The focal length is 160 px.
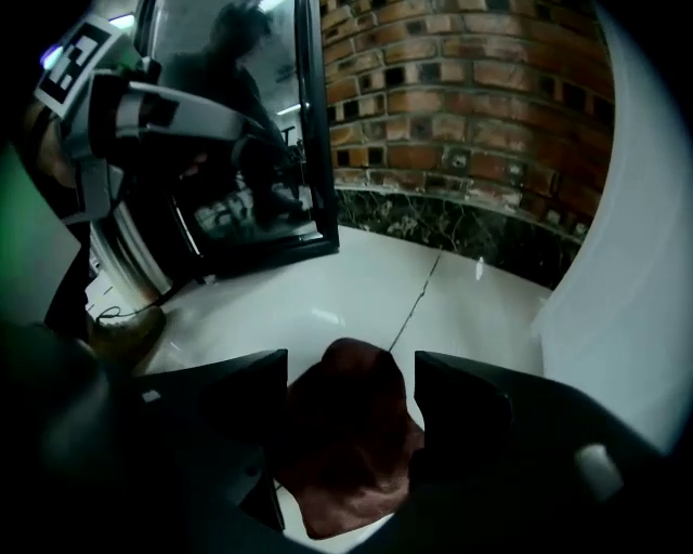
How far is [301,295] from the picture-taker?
0.904ft

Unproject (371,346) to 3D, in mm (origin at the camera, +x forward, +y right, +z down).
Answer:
(189, 29, 92)

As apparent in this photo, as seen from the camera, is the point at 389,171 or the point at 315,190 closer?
the point at 315,190

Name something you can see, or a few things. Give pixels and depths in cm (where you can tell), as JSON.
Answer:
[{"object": "tall white plastic water dispenser", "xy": [640, 304]}, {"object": "crumpled dark-red cloth", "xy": [343, 438]}, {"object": "pale tiled floor", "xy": [357, 286], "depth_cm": 28.3}]

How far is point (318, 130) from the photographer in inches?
8.44

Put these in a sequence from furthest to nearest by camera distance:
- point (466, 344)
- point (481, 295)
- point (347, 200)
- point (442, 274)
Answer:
point (347, 200) > point (442, 274) > point (481, 295) > point (466, 344)

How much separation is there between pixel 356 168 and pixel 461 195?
0.870ft

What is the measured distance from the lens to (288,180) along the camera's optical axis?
27.6 cm

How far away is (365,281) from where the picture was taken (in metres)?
0.291

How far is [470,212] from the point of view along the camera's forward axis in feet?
0.897

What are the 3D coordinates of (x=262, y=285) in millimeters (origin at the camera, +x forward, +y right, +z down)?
(307, -173, 27)

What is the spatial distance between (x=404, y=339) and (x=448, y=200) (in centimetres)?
28.6

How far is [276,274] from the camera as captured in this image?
1.087 feet

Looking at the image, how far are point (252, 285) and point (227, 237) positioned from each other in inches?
4.70

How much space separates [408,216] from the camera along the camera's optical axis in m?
0.363

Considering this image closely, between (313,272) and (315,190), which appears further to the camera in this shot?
(313,272)

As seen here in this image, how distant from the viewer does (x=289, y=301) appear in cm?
26.7

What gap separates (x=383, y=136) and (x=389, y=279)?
32.1cm
